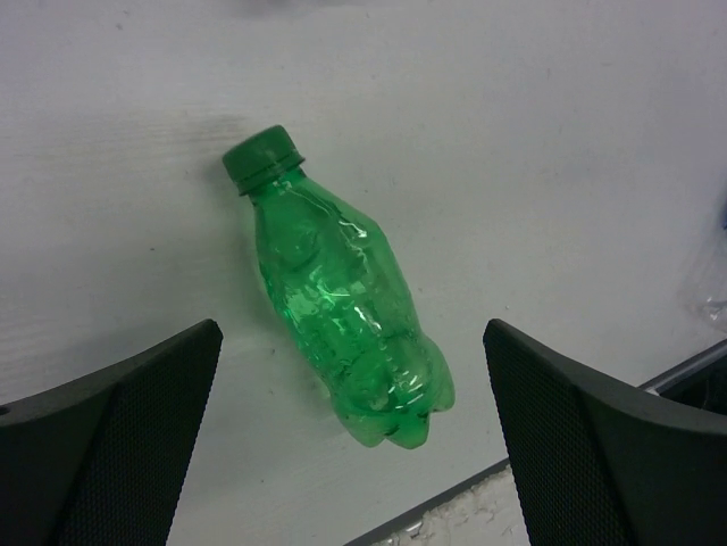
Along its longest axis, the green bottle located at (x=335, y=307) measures sixteen centimetres.
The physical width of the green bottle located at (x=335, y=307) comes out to six centimetres.
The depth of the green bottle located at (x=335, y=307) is nineteen centimetres.
